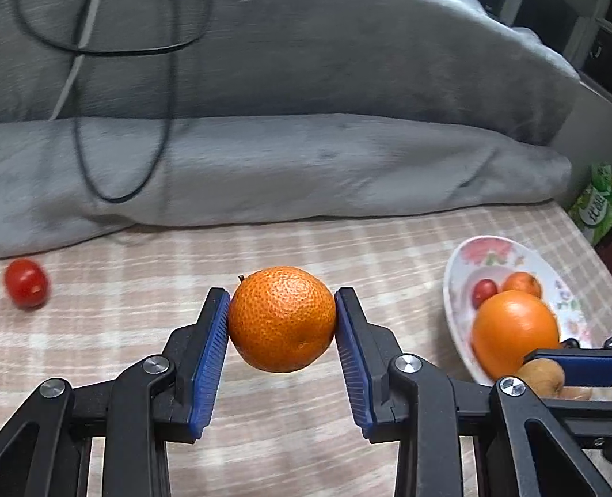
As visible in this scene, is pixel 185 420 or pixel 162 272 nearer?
pixel 185 420

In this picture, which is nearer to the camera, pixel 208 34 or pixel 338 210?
pixel 208 34

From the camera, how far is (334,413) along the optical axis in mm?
198

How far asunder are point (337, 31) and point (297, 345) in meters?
0.226

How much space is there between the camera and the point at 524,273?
10.68 inches

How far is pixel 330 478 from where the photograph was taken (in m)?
0.170

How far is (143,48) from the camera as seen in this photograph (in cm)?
18.8

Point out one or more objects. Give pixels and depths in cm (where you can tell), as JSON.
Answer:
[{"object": "floral plate", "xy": [467, 260], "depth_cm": 27.6}, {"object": "cherry tomato", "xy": [485, 289], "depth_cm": 26.4}, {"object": "tangerine", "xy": [282, 326], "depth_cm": 10.3}, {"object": "small mandarin", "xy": [523, 283]}, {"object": "grey blanket", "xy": [196, 170], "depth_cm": 22.3}, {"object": "red tomato", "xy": [25, 283], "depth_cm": 16.2}]

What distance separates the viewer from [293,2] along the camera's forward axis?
198 millimetres

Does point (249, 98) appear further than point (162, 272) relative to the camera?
Yes

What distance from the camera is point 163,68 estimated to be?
205mm

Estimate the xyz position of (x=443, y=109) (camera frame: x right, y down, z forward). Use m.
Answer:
(0.144, -0.139, 0.326)

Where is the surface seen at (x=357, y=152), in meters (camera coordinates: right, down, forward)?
(0.043, -0.078, 0.280)

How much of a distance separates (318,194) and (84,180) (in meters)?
0.174

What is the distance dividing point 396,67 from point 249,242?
193 mm

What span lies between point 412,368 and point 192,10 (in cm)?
22.7

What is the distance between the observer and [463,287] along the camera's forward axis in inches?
10.44

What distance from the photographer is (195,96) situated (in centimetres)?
23.1
